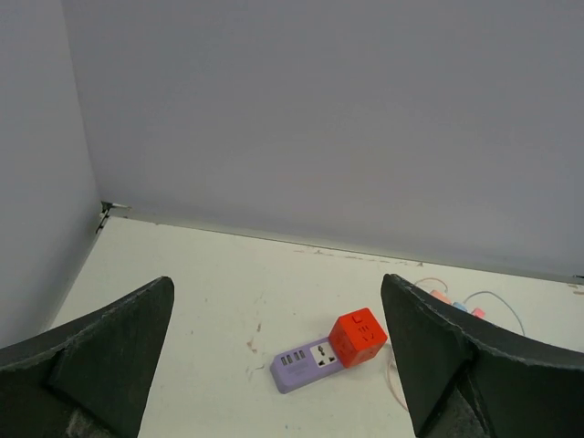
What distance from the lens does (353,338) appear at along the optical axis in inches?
20.14

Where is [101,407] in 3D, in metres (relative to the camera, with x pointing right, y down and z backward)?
(-0.051, 0.048, -0.091)

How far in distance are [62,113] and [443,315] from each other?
24.02 inches

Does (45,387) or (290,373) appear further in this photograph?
(290,373)

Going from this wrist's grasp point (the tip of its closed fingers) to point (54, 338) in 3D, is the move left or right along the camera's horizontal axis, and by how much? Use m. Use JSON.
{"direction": "left", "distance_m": 0.051}

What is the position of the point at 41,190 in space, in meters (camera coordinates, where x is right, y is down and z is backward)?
(-0.368, -0.046, -0.504)

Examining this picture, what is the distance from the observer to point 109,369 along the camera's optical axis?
0.314 ft

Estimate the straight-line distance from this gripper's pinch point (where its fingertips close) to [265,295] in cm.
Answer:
50.4

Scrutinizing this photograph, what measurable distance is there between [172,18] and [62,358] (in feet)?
1.717

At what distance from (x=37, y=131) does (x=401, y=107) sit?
52.9 cm

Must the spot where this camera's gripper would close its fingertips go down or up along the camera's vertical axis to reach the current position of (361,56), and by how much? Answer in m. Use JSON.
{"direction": "up", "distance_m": 0.266}

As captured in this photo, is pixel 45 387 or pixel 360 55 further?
pixel 360 55

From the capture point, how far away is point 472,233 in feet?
2.538

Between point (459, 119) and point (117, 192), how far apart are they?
0.647 metres

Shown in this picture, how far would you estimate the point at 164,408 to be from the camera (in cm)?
47.6

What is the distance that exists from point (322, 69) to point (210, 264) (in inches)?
15.22

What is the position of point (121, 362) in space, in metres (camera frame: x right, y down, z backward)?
(-0.051, 0.041, -0.102)

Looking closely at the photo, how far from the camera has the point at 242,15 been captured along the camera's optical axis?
0.478 meters

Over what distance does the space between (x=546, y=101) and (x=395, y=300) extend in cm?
60.4

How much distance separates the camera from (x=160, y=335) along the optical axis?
0.132 metres

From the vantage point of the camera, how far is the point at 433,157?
63.7 cm

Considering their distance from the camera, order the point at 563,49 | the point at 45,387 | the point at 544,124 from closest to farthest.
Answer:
1. the point at 45,387
2. the point at 563,49
3. the point at 544,124

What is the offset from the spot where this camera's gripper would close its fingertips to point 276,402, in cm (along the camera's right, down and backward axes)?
(-2.3, 23.7, -36.3)

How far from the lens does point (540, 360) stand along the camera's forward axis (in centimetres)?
6.2

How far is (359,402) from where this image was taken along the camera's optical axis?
53.7 centimetres

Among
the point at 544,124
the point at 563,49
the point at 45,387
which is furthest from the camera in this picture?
the point at 544,124

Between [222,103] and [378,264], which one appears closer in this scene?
[222,103]
